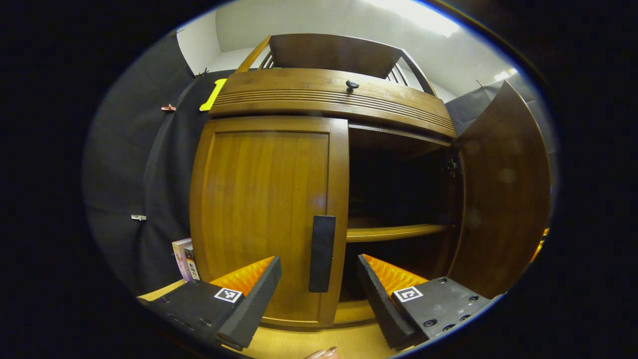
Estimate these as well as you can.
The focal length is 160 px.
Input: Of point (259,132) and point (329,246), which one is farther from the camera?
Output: point (259,132)
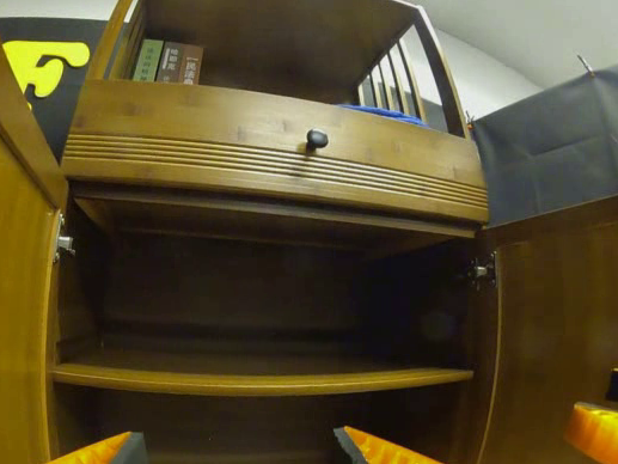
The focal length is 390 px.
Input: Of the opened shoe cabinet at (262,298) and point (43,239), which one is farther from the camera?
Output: the opened shoe cabinet at (262,298)
